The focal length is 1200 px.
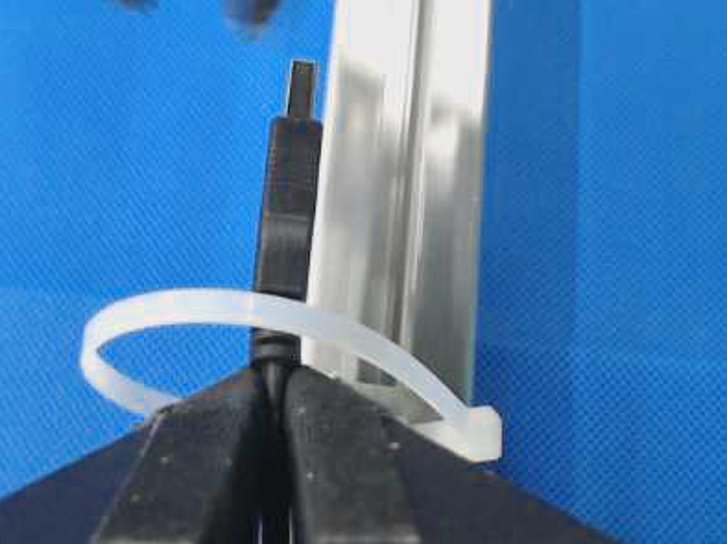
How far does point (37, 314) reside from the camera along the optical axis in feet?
0.77

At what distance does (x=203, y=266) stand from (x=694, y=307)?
0.10m

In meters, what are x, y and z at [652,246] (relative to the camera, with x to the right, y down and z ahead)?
(0.059, -0.005, 0.250)

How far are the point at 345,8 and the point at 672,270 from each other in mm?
84

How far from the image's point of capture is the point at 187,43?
0.26m

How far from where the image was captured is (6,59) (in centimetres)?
26.0

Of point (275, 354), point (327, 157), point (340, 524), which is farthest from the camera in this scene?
point (327, 157)

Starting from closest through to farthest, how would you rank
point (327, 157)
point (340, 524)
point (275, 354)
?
point (340, 524)
point (275, 354)
point (327, 157)

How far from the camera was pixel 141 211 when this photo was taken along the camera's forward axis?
24.6cm

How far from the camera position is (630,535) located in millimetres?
222

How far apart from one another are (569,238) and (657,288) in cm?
2.0

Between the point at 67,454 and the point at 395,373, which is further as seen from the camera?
the point at 67,454

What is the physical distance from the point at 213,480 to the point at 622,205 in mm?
170

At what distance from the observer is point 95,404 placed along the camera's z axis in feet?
0.75

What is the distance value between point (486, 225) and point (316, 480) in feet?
0.51

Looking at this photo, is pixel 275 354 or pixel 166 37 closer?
pixel 275 354

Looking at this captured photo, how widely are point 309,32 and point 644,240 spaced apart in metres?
0.09

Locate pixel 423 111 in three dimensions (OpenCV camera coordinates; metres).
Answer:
(0.011, -0.030, 0.228)

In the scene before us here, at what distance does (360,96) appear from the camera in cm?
22.8

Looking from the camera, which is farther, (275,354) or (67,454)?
(67,454)

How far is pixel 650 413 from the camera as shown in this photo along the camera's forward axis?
0.23m

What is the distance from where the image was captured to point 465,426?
0.610 feet

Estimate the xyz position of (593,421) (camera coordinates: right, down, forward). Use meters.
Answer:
(0.044, 0.029, 0.232)
